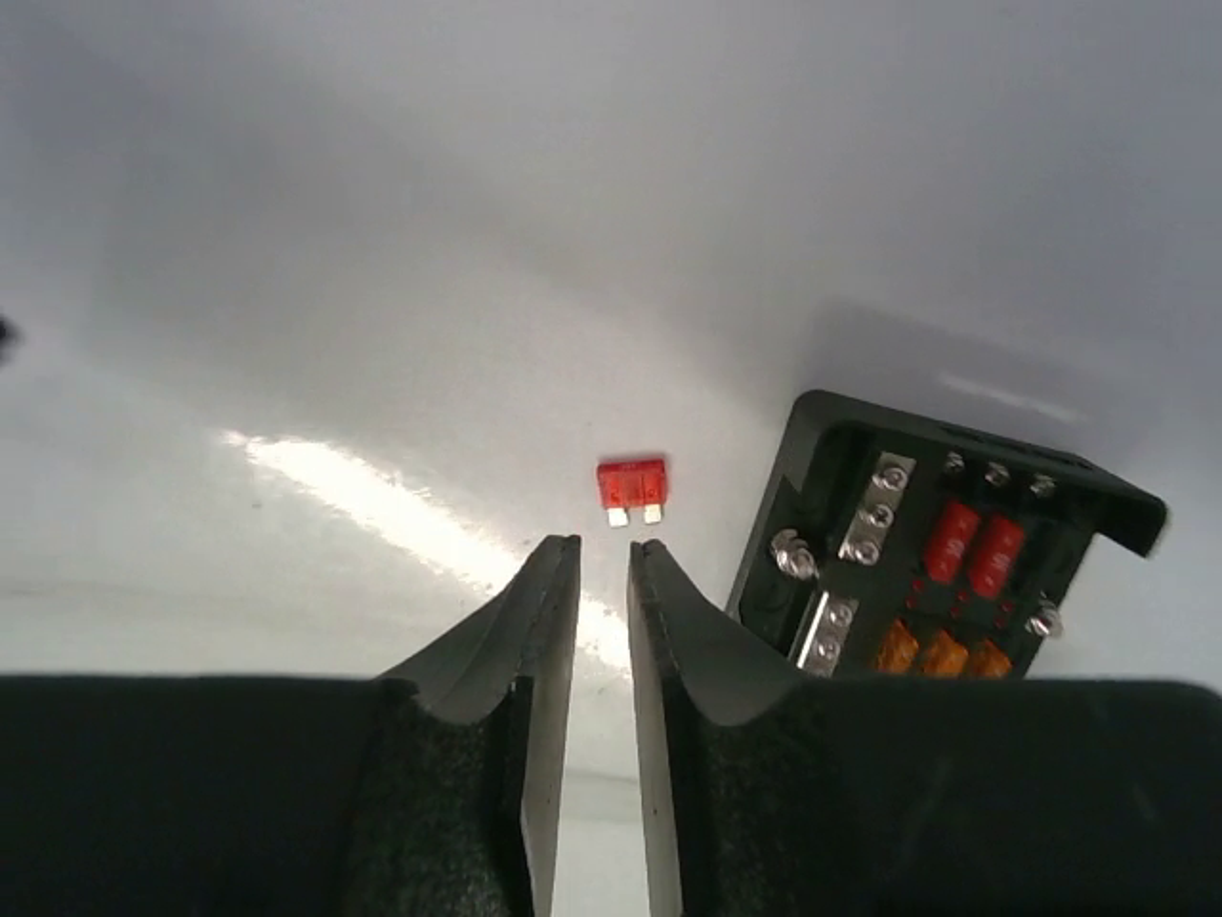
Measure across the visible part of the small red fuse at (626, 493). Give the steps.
Real size ≈ 1.9 cm
Edge pixels: (601, 495), (668, 490)
Size in the image = √((668 - 601)² + (495 - 490)²) = 67 px
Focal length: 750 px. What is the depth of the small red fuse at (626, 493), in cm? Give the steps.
Depth = focal length · real size / size in the image = 750 · 1.9 / 67 = 21.3 cm
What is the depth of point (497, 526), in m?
0.22
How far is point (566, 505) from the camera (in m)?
0.22
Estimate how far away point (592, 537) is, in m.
0.22
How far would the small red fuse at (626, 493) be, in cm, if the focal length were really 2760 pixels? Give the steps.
Depth = focal length · real size / size in the image = 2760 · 1.9 / 67 = 78.3 cm
